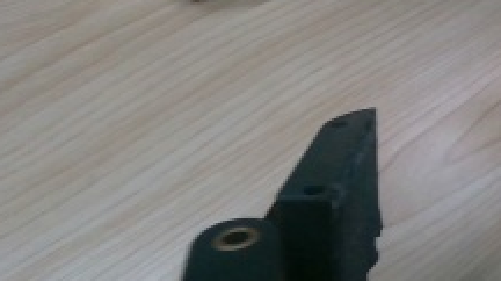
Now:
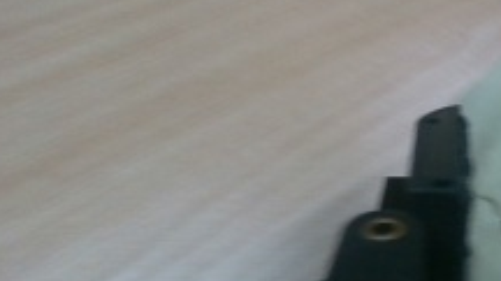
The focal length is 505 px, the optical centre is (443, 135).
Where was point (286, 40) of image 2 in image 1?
out of view
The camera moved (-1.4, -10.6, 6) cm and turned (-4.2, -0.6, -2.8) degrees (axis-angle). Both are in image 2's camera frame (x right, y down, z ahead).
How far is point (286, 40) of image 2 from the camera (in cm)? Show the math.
Match in image 1: out of view, so can't triangulate
Depth by eye ≈ 17.7 cm
